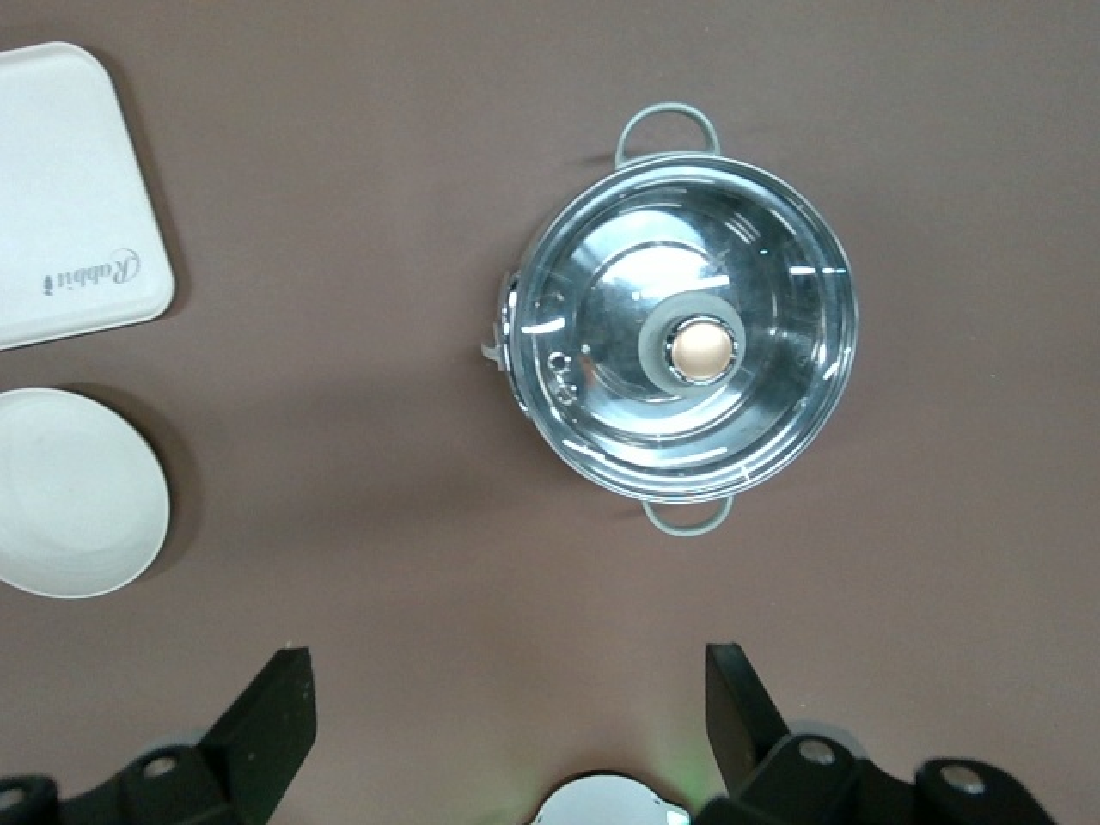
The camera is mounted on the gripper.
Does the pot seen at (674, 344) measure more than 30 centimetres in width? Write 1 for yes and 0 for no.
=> 0
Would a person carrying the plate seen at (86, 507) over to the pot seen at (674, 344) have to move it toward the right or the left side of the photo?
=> Right.
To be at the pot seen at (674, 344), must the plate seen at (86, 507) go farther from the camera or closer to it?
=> Closer.
